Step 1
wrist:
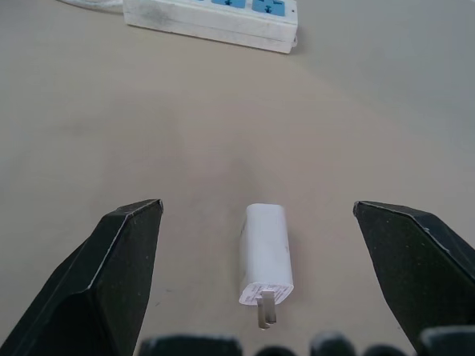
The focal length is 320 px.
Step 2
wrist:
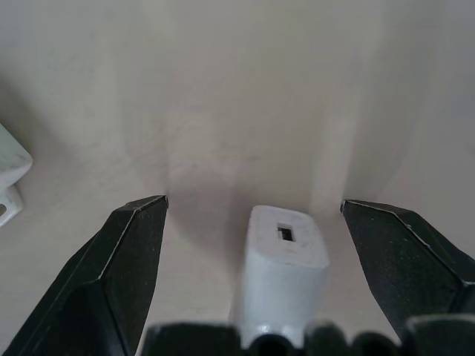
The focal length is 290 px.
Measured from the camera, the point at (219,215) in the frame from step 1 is 210 millimetres away.
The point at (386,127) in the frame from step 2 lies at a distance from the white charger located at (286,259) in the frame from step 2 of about 54 millimetres.
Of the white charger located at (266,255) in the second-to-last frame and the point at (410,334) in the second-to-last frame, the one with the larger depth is the white charger located at (266,255) in the second-to-last frame.
